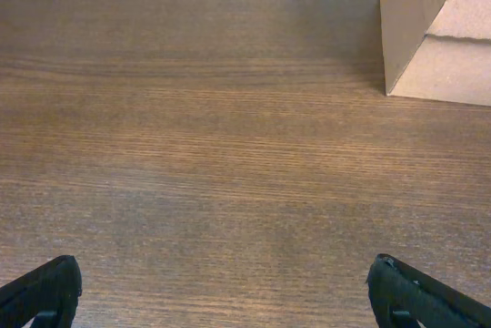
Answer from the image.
Operator: Where is the box at <450, 37> relative to my fingertips, in my own frame in centimetres?
Robot: 13.7 centimeters to the right, 6.3 centimeters up, 12.5 centimeters forward
